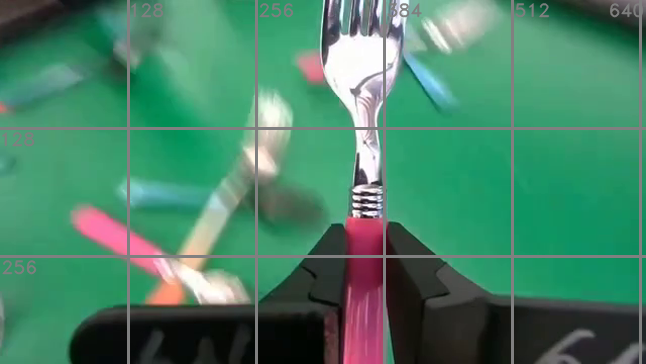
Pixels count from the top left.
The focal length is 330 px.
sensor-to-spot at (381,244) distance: 94 millimetres.
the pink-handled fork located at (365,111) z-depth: 102 millimetres.
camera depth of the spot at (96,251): 248 millimetres.
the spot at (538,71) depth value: 291 millimetres.
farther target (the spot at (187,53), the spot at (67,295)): The spot at (187,53).
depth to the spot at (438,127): 270 millimetres.
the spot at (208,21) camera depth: 427 millimetres.
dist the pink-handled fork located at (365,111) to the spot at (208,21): 412 millimetres.
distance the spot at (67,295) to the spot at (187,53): 284 millimetres.
